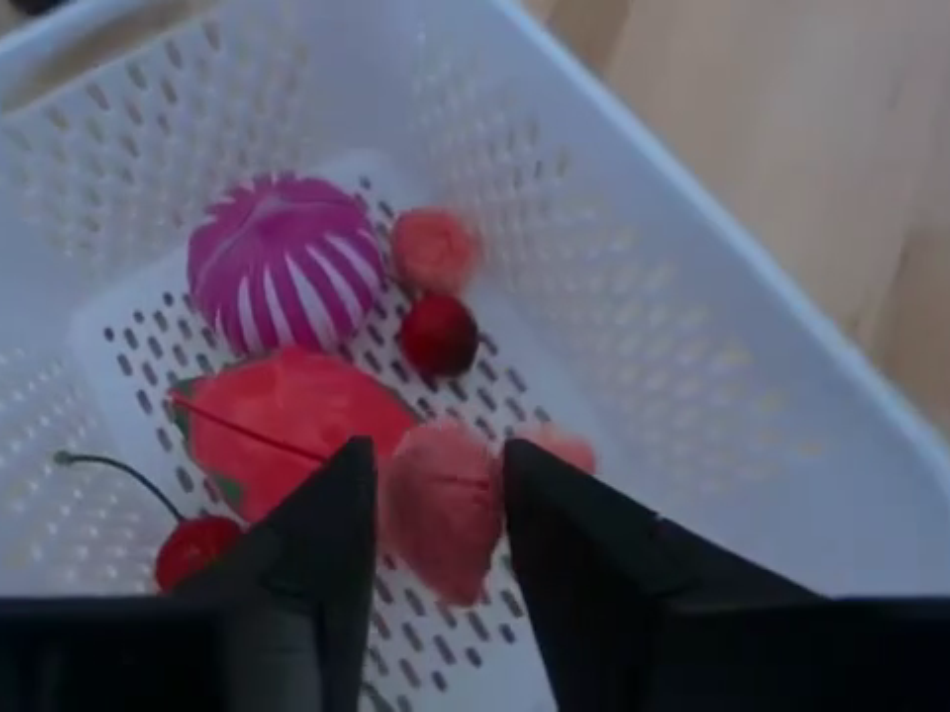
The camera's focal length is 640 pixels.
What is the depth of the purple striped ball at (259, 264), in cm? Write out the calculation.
Real size ≈ 5.2 cm
Edge pixels: (188, 270), (382, 255)
Size in the image = √((382 - 188)² + (270 - 255)²) = 195 px
Distance from the camera = focal length · real size / size in the image = 640 · 5.2 / 195 = 17.1 cm
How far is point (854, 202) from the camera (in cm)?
20.9
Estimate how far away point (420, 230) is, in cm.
18.7
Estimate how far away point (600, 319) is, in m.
0.16
